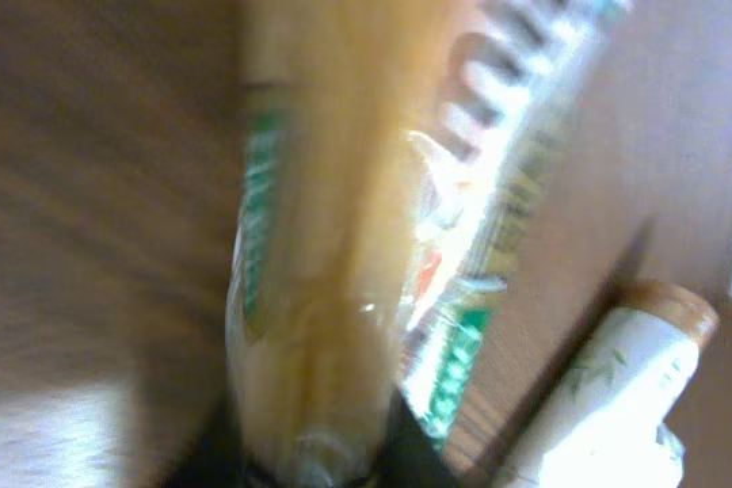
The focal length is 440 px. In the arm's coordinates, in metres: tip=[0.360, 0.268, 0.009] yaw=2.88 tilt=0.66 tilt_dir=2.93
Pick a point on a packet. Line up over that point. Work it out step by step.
Packet: at (326, 273)
Going straight down, the gripper lands at: (261, 360)
Error right in the image: about -0.001 m
Error up in the image: about 0.034 m
Image right, in the arm's axes = (cos(yaw), sin(yaw)) = (cos(2.88), sin(2.88)) = (-0.966, 0.259)
Image up, in the arm's axes = (-sin(yaw), cos(yaw)) = (-0.259, -0.966)
Move = error right * image right + error up * image up = -0.001 * (-0.966, 0.259) + 0.034 * (-0.259, -0.966) = (-0.008, -0.033) m
Goal = tip + move = (0.360, 0.268) + (-0.008, -0.033) = (0.352, 0.235) m
Distance to move = sqrt((-0.008)^2 + (-0.033)^2) = 0.034 m
Already lined up (within 0.02 m)? 0.034 >= 0.02, so no
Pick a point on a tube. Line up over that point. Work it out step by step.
Tube: at (610, 395)
Going straight down, the gripper lands at: (261, 360)
Error right in the image: about 0.197 m
Error up in the image: about -0.099 m
Image right, in the arm's axes = (cos(yaw), sin(yaw)) = (cos(2.88), sin(2.88)) = (-0.966, 0.259)
Image up, in the arm's axes = (-sin(yaw), cos(yaw)) = (-0.259, -0.966)
Move = error right * image right + error up * image up = 0.197 * (-0.966, 0.259) + (-0.099) * (-0.259, -0.966) = (-0.165, 0.147) m
Goal = tip + move = (0.360, 0.268) + (-0.165, 0.147) = (0.195, 0.415) m
Distance to move = sqrt((-0.165)^2 + 0.147^2) = 0.221 m
Already lined up (within 0.02 m)? 0.221 >= 0.02, so no
